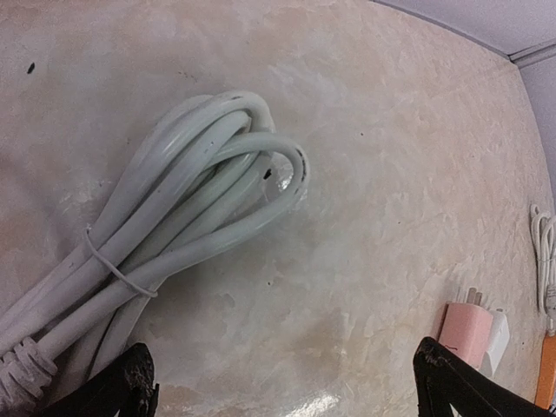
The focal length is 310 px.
Prompt: For the point at x=373, y=151 and the point at x=244, y=254, which is farther from the camera?
Response: point at x=373, y=151

Prompt: For the point at x=175, y=66 and the point at x=439, y=107, which is farther from the camera?
Response: point at x=439, y=107

Prompt: For the point at x=219, y=231 and the point at x=446, y=141, which is farther from the camera?
Response: point at x=446, y=141

Prompt: How far is the point at x=321, y=213 from where the picture was taken? Give it in mm. No need to be exact. Number only.
Response: 147

